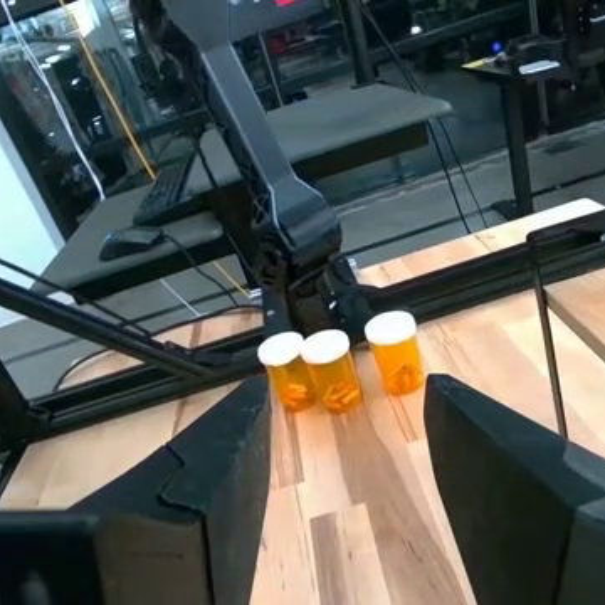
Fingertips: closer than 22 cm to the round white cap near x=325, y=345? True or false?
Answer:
false
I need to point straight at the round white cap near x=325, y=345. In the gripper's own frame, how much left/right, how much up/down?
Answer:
0.8 cm to the right and 16.0 cm down
